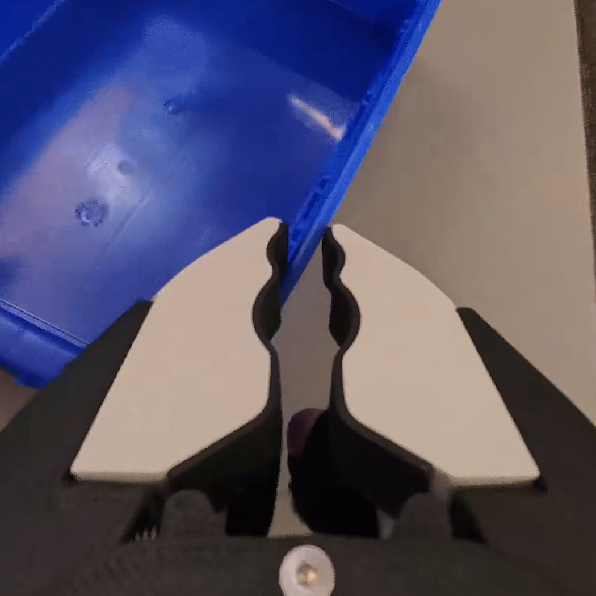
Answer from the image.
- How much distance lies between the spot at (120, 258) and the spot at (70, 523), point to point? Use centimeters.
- About 17.9 centimetres.
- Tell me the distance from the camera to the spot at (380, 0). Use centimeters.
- About 27.3 centimetres.
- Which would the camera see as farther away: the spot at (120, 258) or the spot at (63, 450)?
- The spot at (120, 258).
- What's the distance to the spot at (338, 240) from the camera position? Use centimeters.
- About 11.6 centimetres.
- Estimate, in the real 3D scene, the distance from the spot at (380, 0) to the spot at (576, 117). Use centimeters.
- About 15.4 centimetres.
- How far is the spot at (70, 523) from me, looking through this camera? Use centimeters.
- About 6.1 centimetres.
